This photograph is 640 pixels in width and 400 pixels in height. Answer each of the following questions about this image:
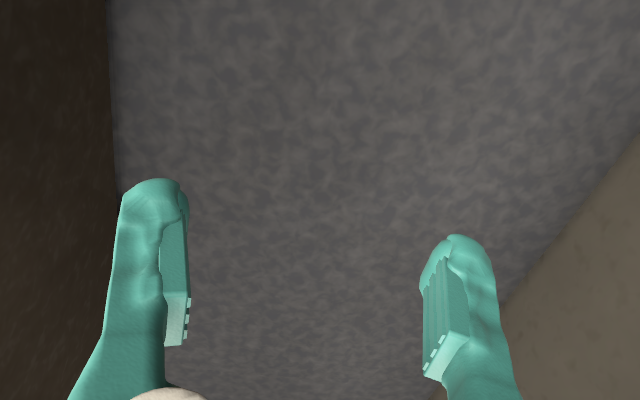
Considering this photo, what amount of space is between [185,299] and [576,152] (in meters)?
1.29

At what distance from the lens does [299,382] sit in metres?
1.84

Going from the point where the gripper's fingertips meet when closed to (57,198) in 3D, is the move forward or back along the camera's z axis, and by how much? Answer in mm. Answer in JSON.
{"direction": "forward", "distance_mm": 698}

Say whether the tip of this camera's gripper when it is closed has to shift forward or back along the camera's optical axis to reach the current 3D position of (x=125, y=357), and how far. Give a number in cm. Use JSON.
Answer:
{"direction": "back", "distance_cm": 5.4}

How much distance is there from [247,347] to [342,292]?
20.21 inches

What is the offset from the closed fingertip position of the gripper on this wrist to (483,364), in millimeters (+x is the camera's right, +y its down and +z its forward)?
(37, 24, -36)

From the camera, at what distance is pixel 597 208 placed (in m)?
1.17

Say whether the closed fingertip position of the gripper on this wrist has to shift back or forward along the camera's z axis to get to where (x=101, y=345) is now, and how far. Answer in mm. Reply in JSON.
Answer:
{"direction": "back", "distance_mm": 54}

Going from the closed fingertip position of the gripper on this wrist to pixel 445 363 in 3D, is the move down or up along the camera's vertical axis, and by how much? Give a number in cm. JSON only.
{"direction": "down", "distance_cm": 2.7}

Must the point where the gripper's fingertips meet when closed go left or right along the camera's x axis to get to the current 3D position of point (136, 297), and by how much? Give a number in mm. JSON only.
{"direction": "left", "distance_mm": 33}

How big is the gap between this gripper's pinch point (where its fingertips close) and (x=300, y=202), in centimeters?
112.4

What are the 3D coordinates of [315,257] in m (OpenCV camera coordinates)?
(-0.015, 0.193, 1.382)

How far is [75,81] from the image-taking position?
0.80 m

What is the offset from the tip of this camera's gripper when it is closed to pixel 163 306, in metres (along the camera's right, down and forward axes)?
(-0.028, 0.010, -0.043)

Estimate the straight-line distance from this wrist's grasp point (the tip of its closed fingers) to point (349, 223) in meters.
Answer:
1.17

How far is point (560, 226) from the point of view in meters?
1.28

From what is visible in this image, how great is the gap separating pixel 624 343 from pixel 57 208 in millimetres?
1332

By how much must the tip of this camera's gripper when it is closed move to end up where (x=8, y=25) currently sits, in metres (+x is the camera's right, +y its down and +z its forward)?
(-0.439, -0.258, 0.459)

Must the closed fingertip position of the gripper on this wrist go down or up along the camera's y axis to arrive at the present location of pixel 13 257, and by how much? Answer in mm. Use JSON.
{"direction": "down", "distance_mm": 89}

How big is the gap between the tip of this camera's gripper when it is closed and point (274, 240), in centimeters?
123.1
